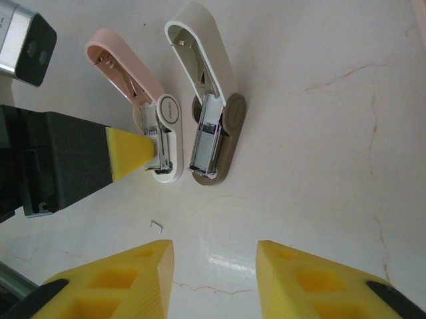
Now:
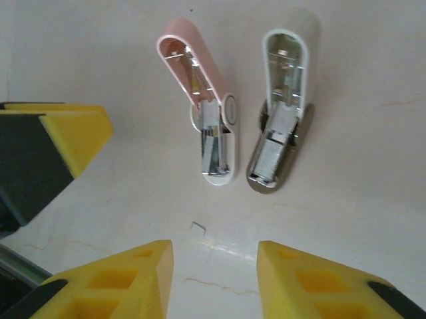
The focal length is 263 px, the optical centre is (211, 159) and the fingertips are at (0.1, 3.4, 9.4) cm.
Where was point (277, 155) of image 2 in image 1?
[212, 145]
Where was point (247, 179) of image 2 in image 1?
[191, 173]
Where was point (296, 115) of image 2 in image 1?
[222, 105]
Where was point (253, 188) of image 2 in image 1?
[198, 181]
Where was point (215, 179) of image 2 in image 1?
[162, 176]
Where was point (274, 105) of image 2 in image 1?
[204, 98]
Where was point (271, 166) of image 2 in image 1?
[208, 157]
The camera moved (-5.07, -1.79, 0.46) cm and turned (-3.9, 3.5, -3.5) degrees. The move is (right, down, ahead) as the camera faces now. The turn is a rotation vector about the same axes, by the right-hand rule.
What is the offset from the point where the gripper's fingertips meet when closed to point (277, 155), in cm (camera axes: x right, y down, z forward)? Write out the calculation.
Same point in image 1: (212, 145)
Lens distortion: small
With the camera's turn undone = (212, 145) rotated by (3.9, -3.5, 3.5) degrees = (197, 127)
Shift in x = 197 - 277 = -80 px
Pixels from centre = 197 - 211 = -14 px
Depth = (focal length * move right - pixels from centre * move ahead) / shift = (263 * (-5.07) - (-14) * 0.46) / (-80) = (-1333.41 - (-6.44)) / (-80) = -1326.97 / (-80) = 16.6 cm
Right of the camera = (x - centre x) * depth / focal length = (277 - 211) * 16.6 / 263 = 4.2 cm
Down from the camera = (y - centre y) * depth / focal length = (155 - 159) * 16.6 / 263 = -0.3 cm
Offset = (right, down, depth) - fingertips = (4.2, -0.3, 16.6) - (0.1, 3.4, 9.4) = (4.1, -3.7, 7.2) cm
Between the fingers? no
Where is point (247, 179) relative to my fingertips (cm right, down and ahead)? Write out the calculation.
Same point in image 1: (191, 173)
Lens distortion: small
With the camera's turn undone = (191, 173) rotated by (3.9, -3.5, 3.5) degrees = (175, 153)
Shift in x = 175 - 247 = -72 px
Pixels from centre = 175 - 211 = -36 px
Depth = (focal length * move right - pixels from centre * move ahead) / shift = (263 * (-5.07) - (-36) * 0.46) / (-72) = (-1333.41 - (-16.56)) / (-72) = -1316.85 / (-72) = 18.3 cm
Right of the camera = (x - centre x) * depth / focal length = (247 - 211) * 18.3 / 263 = 2.5 cm
Down from the camera = (y - centre y) * depth / focal length = (179 - 159) * 18.3 / 263 = 1.4 cm
Offset = (right, down, depth) - fingertips = (2.5, 1.4, 18.3) - (0.1, 3.4, 9.4) = (2.4, -2.0, 8.9) cm
Between the fingers? no
